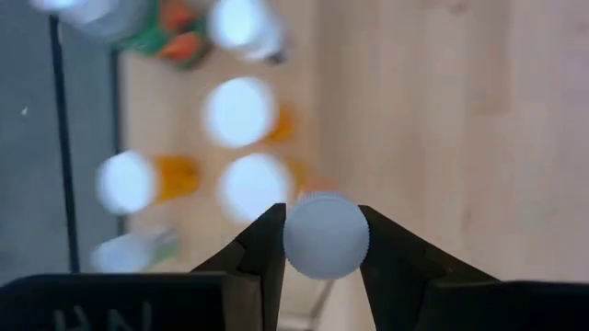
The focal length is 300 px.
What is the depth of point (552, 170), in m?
0.325
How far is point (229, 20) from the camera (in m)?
0.191
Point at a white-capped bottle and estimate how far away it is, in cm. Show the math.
Location: (326, 235)
Endpoints: (288, 209), (362, 262)
Apparent size = √((362 - 288)² + (262 - 209)²) = 91 px
True size ≈ 2.7 cm
Distance from the camera = focal length · true size / apparent size = 300 · 2.7 / 91 = 8.9 cm
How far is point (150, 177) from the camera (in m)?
0.287
